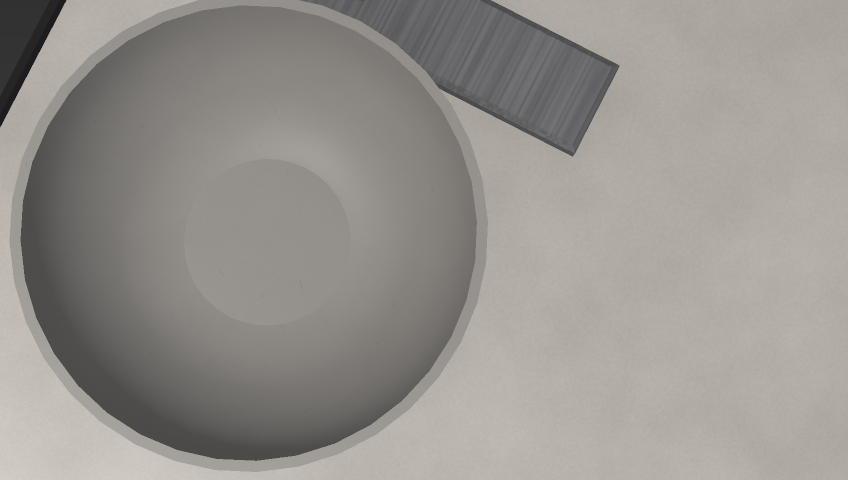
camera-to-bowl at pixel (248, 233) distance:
18.4 inches
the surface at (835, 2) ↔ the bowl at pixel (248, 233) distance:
7.6 inches
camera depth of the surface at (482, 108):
18.4 inches
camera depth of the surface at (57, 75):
18.7 inches
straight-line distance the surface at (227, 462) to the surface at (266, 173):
3.8 inches
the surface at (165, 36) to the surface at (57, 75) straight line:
2.4 inches
